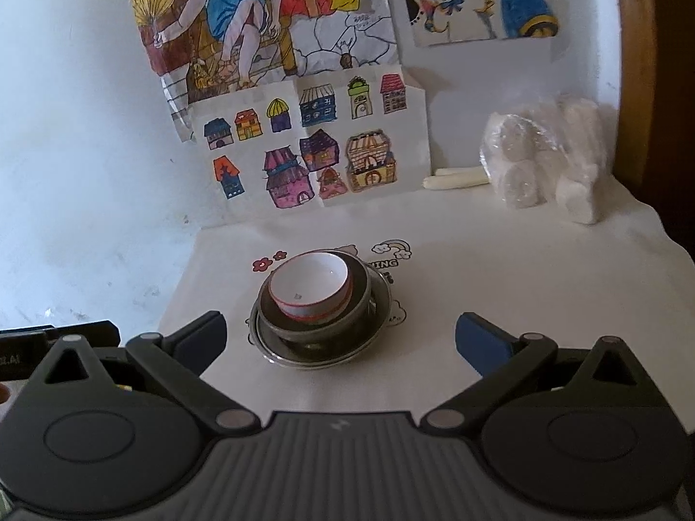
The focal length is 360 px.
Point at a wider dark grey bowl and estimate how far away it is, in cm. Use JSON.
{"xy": [289, 330], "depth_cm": 35.5}
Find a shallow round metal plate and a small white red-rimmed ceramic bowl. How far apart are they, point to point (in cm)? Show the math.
Shallow round metal plate: pixel (294, 356), depth ≈ 35.6 cm
Small white red-rimmed ceramic bowl: pixel (311, 286), depth ≈ 38.7 cm
Gap across the image ≈ 7.2 cm
Depth gap = 38.7 − 35.6 = 3.1 cm
Total distance = √(gap across the image² + depth gap²) = √(7.2² + 3.1²) = 7.8 cm
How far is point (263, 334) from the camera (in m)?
0.39
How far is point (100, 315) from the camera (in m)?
0.84
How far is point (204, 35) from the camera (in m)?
0.46
